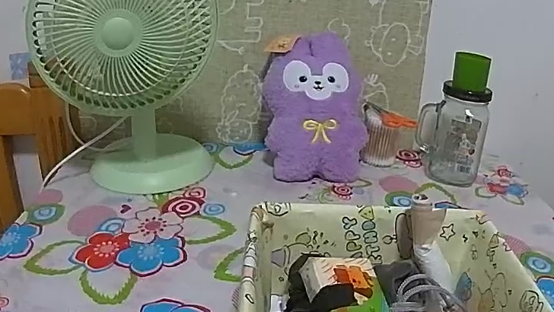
Question: Give me the signed offset of the green desk fan from the camera along each of the axes x forward, y right, z down, in cm.
Answer: (44.3, -17.9, -18.1)

Question: Please state where the purple plush rabbit is relative to the camera as three numbers (x, y, z) in cm, using axes x forward, y right, z down.
Answer: (63.3, 2.6, -13.8)

Question: Express the location of the green lid relative to the camera as a 3D vector in cm, with the axes being x forward, y right, z down.
Answer: (59.7, 24.6, -16.3)

